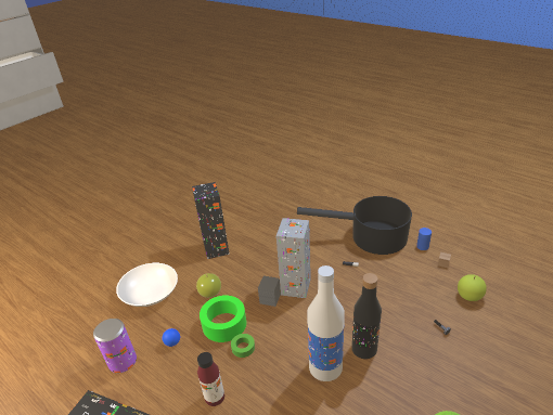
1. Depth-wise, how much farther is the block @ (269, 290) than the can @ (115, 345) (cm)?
Approx. 16.3 cm
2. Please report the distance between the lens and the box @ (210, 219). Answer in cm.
Approx. 129.9 cm
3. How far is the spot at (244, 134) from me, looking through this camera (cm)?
Approx. 203.7 cm
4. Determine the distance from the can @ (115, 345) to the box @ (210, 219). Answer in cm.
Approx. 43.0 cm
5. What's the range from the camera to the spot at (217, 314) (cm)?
Approx. 118.8 cm
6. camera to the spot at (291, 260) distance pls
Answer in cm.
Approx. 115.1 cm
